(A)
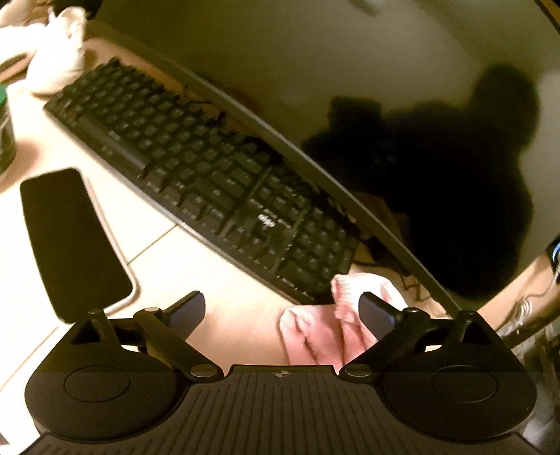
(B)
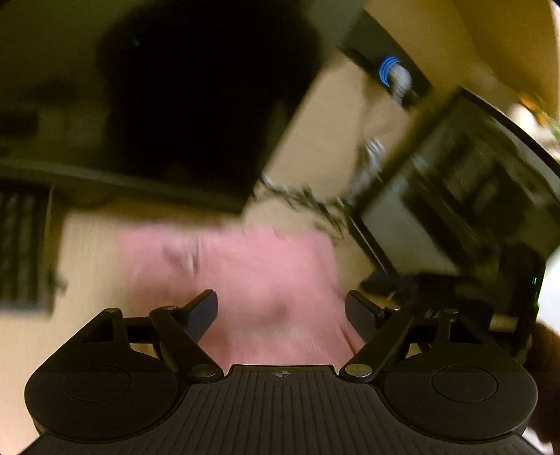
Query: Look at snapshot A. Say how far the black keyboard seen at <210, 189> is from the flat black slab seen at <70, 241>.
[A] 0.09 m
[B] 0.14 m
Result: [B] 0.14 m
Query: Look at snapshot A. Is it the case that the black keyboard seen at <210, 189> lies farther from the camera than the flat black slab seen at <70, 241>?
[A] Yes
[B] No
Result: [A] Yes
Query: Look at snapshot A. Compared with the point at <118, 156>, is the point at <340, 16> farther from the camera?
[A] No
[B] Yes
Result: [A] No
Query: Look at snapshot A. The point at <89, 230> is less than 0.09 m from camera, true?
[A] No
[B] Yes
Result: [A] No
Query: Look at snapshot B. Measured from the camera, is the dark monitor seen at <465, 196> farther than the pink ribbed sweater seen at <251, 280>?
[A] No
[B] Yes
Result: [B] Yes
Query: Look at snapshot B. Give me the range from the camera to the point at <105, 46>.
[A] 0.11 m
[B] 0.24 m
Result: [A] 0.11 m
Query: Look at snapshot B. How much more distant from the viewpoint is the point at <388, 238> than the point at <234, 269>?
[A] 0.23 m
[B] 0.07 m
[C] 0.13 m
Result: [A] 0.23 m
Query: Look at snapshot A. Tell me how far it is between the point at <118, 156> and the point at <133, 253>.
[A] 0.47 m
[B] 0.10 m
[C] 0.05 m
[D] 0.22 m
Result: [B] 0.10 m
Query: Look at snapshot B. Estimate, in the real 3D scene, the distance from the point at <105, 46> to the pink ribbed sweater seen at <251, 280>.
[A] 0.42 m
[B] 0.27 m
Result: [B] 0.27 m
